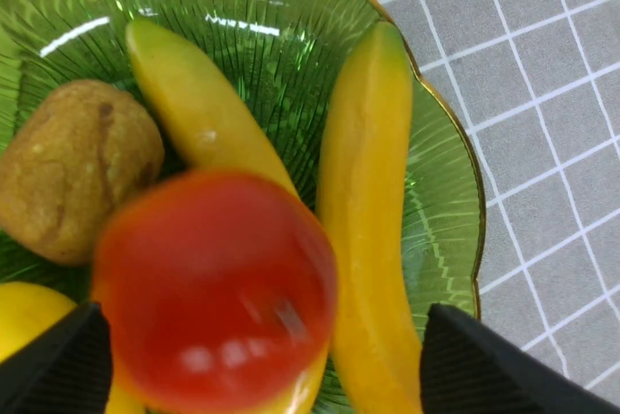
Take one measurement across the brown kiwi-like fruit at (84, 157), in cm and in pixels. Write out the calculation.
True span ≈ 6.2 cm
Opposite edges: (16, 241), (134, 98)
Span in pixels = √((134 − 16)² + (241 − 98)²) = 185 px
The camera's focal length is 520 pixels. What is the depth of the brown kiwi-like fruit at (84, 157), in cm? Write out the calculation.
Distance = focal length × true span / span in pixels = 520 × 6.2 / 185 = 17.4 cm
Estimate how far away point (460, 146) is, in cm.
22.9
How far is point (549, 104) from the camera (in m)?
0.304
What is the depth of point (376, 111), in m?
0.205
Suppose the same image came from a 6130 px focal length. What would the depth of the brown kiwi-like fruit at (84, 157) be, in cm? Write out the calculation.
Distance = focal length × true span / span in pixels = 6130 × 6.2 / 185 = 205.4 cm
